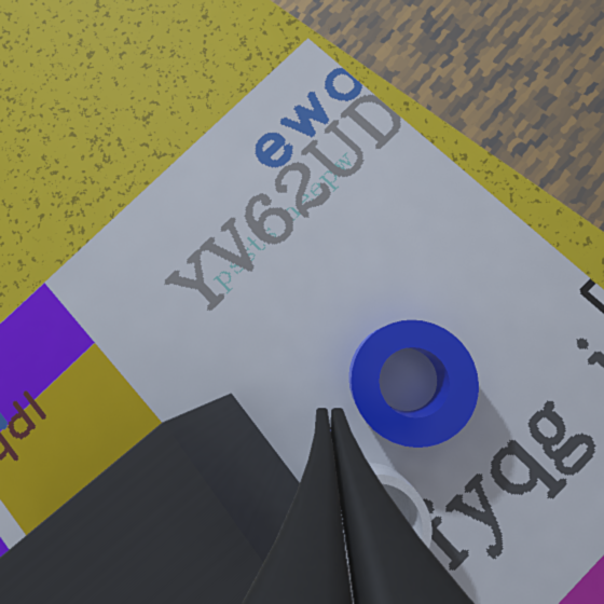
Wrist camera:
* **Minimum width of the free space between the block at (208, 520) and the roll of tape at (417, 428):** 2 in
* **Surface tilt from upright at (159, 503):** 90°
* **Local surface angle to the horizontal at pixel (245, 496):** 90°
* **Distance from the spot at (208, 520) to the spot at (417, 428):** 4 in
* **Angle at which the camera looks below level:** 81°
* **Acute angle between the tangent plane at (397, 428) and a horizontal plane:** 0°
